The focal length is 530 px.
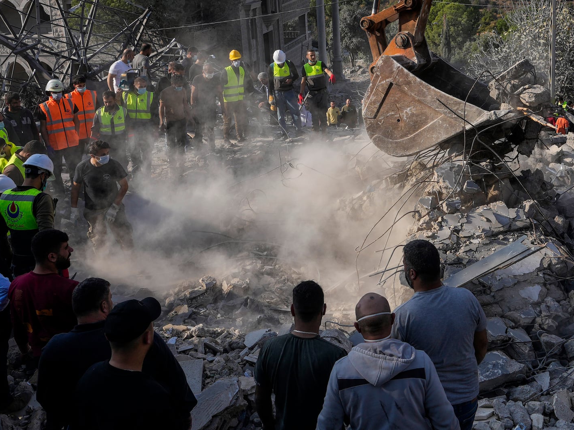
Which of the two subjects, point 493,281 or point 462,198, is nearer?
point 493,281

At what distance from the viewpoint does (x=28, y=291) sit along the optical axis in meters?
3.51

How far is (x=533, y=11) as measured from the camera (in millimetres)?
22236

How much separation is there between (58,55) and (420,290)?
11651 millimetres

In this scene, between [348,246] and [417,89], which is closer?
[417,89]

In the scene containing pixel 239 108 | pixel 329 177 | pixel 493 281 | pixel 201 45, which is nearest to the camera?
pixel 493 281

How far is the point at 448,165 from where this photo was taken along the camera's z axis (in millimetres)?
6184

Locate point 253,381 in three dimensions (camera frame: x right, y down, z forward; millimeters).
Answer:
(-241, 1217, 3863)

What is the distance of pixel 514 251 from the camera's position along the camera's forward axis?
4.99 metres

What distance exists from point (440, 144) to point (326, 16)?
39.2m

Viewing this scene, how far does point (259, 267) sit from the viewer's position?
6.74m

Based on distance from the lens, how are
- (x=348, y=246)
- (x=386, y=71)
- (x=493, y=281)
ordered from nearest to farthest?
(x=493, y=281) < (x=386, y=71) < (x=348, y=246)

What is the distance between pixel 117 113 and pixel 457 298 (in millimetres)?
6721

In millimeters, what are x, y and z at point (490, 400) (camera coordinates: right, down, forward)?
(1458, 1333, 3755)

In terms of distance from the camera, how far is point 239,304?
5954 millimetres

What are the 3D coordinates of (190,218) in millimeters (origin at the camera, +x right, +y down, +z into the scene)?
(-1480, 56, 8182)

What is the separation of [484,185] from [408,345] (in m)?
4.36

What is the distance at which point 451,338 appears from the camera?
106 inches

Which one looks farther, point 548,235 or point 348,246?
point 348,246

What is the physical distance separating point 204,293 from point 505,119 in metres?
3.73

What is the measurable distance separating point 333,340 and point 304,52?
2957 cm

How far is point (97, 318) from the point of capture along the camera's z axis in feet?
8.90

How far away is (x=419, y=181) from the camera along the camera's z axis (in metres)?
6.46
